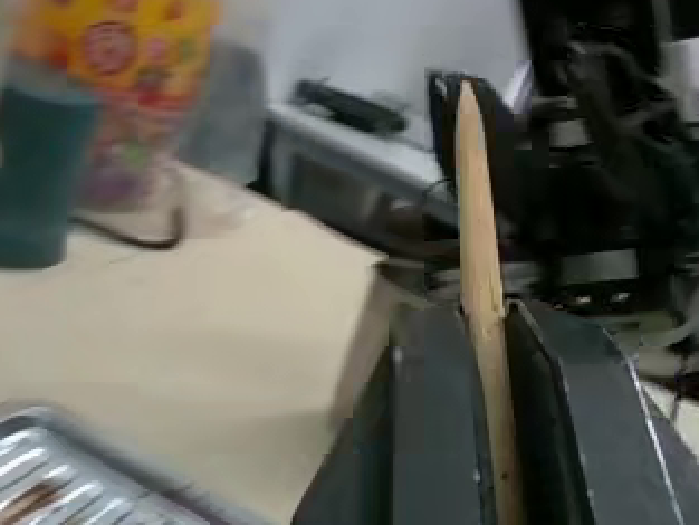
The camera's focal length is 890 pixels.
> Find the distance between the spot at x=583, y=499 and the camera. (in centimeters)
6.2 cm
> 7 cm — is the skewer located at x=481, y=253 closer than that to the camera? (yes/no)
no
> Checking: how far is the spot at x=112, y=52 from my camera right now? (in centimeters)
57.0 cm
> I'm checking: the spot at x=606, y=166 further than 40 cm from the camera? (yes/no)
no
> Check whether the spot at x=423, y=327 lies at a greater depth than the spot at x=688, y=179. (yes/no)
no
> what's the real distance the skewer located at x=481, y=253 to the spot at x=583, y=499
(in centimeters)
5.1 cm
> Looking at this photo, what's the depth of the spot at x=597, y=401? (in centimeters)
7.0 cm
